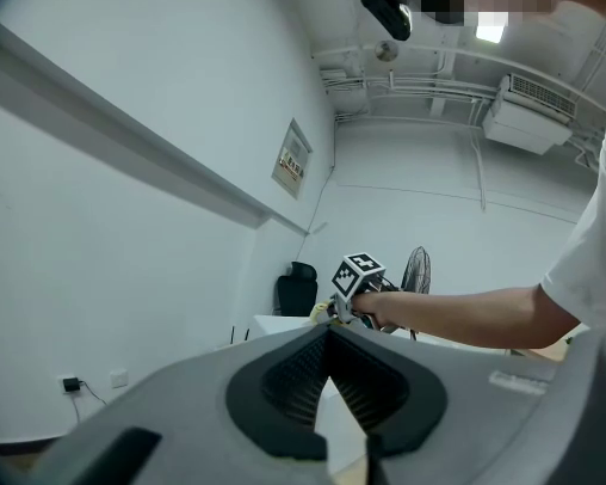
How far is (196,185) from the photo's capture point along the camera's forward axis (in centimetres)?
91.1

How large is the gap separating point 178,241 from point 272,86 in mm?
1140

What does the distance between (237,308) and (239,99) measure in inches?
54.54

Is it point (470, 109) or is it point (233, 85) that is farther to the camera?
point (470, 109)

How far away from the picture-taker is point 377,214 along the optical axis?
1753mm

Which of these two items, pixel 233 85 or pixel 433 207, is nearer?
pixel 233 85

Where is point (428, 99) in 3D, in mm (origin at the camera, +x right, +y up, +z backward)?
(1465, 1732, -1504)

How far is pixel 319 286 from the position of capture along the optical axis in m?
1.861

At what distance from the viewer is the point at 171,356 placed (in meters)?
0.848

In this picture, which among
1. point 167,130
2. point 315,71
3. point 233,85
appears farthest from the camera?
point 315,71

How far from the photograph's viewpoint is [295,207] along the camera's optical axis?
157.1 centimetres

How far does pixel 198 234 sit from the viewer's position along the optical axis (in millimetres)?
983

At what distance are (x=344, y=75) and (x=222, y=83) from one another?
4.643ft

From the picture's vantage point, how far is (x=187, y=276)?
950 mm

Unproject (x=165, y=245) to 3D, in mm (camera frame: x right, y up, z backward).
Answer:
(-699, -17, -814)

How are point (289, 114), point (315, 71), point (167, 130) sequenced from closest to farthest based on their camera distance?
point (167, 130) < point (289, 114) < point (315, 71)

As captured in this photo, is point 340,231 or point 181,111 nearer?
point 181,111

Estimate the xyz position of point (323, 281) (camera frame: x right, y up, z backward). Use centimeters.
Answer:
(21.4, -40.7, -185.1)

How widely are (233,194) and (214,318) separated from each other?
838 millimetres

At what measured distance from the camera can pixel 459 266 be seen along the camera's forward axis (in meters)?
1.346

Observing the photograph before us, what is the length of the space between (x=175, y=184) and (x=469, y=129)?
288.3 centimetres

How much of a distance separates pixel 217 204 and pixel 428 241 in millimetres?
1813

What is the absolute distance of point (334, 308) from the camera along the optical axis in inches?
14.32
